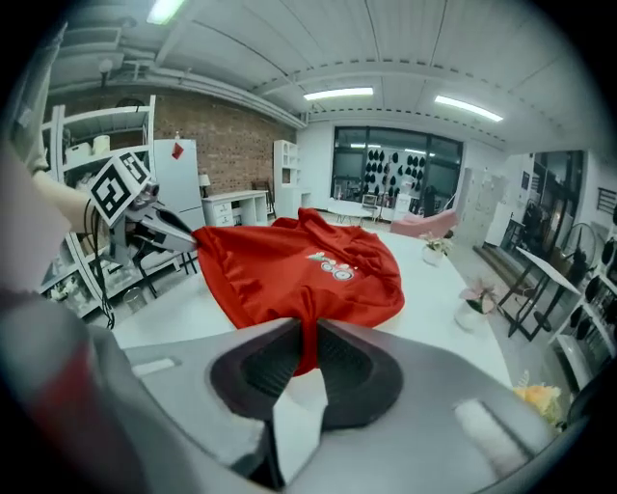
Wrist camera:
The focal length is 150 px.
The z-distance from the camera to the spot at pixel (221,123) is 186.2cm.
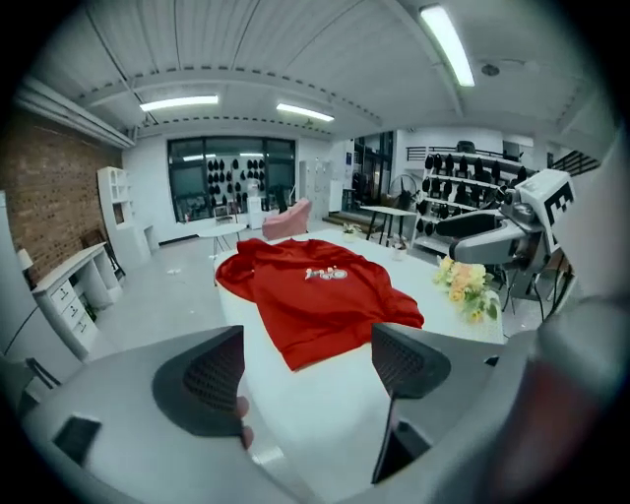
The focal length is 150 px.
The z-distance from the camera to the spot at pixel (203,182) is 308.6cm.
